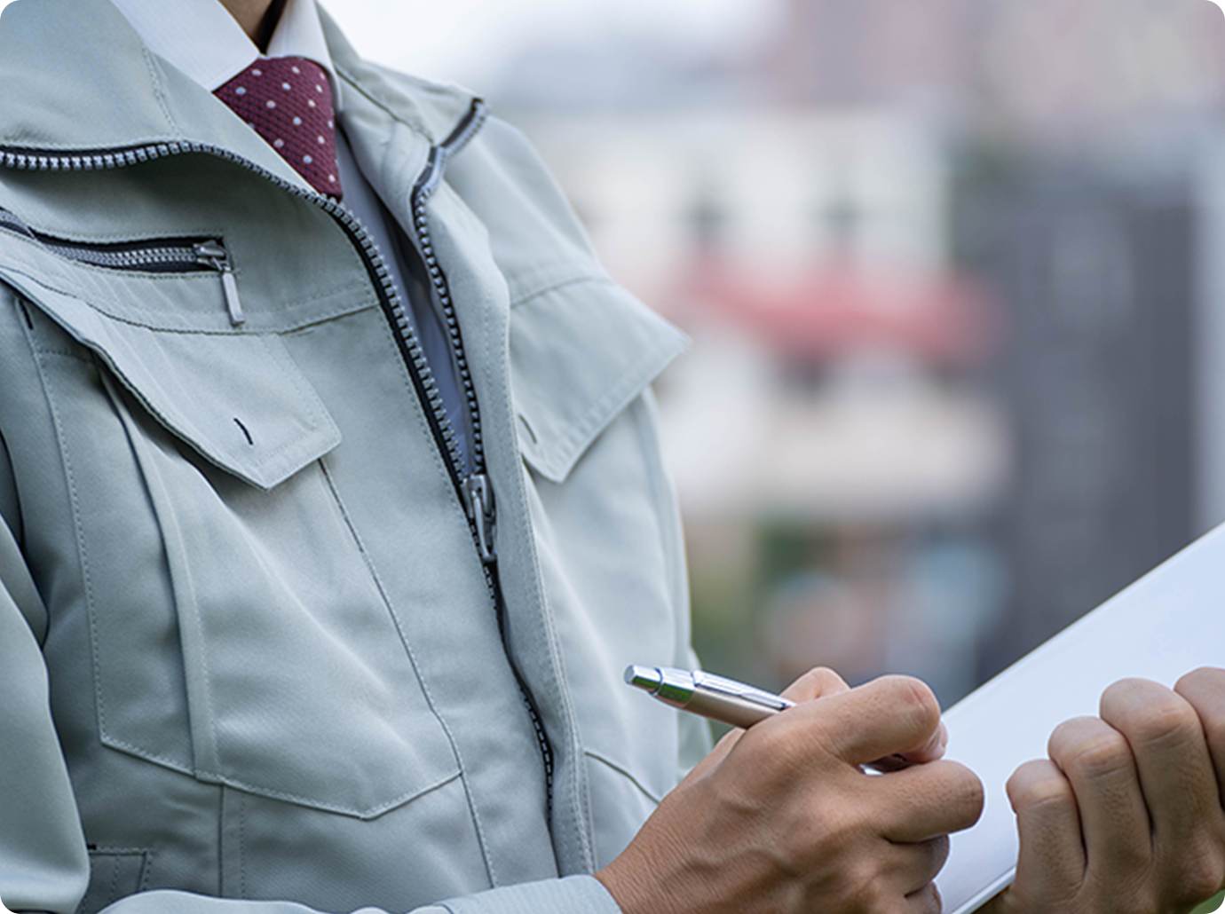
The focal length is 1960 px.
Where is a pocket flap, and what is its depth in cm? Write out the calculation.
Position in the image: (580, 366)
Edge pixels: (525, 459), (626, 292)
Size in the image = √((626 − 525)² + (459 − 292)²) = 195 px
True size ≈ 7.0 cm
Depth = focal length × true size / size in the image = 1960 × 7.0 / 195 = 70.4 cm
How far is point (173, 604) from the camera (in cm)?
55.1
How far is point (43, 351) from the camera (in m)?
0.544
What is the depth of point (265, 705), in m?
0.559
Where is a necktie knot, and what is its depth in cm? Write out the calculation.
Position in the image: (290, 115)
Edge pixels: (254, 63), (339, 197)
Size in the image = √((339 − 254)² + (197 − 63)²) = 159 px
True size ≈ 5.3 cm
Depth = focal length × true size / size in the image = 1960 × 5.3 / 159 = 65.3 cm
